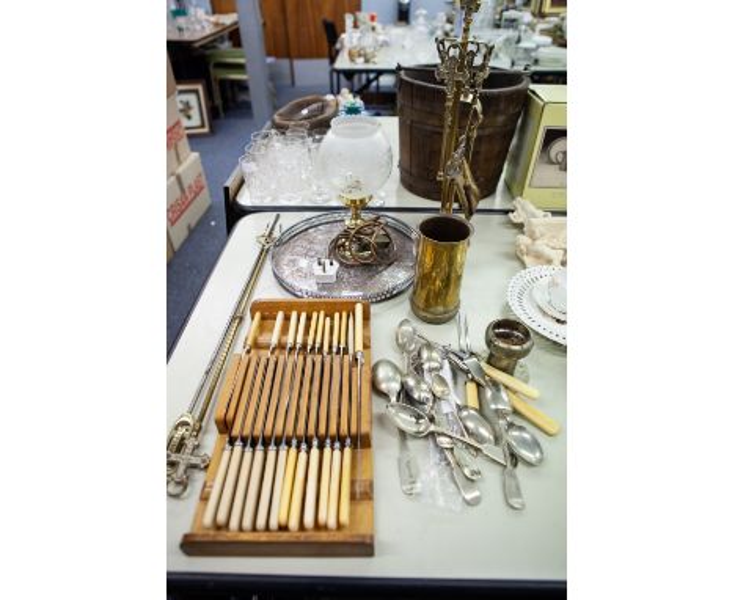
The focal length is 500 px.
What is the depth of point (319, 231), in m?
1.12
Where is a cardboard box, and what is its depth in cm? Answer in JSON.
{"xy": [541, 150], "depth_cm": 115.9}
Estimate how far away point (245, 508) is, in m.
0.62
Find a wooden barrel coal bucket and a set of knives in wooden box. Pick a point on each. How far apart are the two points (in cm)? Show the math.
Wooden barrel coal bucket: pixel (432, 124), depth ≈ 112.0 cm
Set of knives in wooden box: pixel (294, 435), depth ≈ 67.1 cm
Gap across the image ≈ 62.6 cm
Depth gap = 112.0 − 67.1 = 44.9 cm
Total distance = √(gap across the image² + depth gap²) = √(62.6² + 44.9²) = 77.0 cm
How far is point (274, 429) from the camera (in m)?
0.68
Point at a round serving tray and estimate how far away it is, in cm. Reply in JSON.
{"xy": [347, 278], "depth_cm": 98.8}
